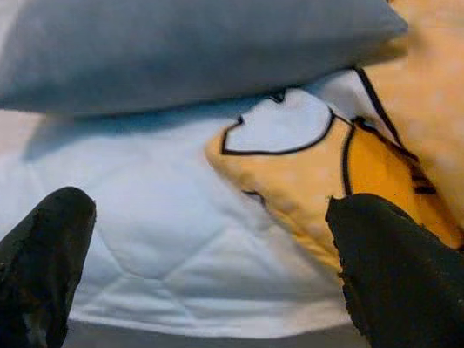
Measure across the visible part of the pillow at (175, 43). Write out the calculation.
Physical size ≈ 33.1 cm
Endpoints: (4, 43), (378, 43)
Size in the image = 378 - 4 = 374 px
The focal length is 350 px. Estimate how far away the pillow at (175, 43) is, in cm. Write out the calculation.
Depth = focal length · physical size / size in the image = 350 · 33.1 / 374 = 31.0 cm
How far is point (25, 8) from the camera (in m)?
0.351
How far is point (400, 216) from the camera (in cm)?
8.1
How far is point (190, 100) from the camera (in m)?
0.358
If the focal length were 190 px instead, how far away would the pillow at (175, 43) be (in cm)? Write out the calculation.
Depth = focal length · physical size / size in the image = 190 · 33.1 / 374 = 16.8 cm
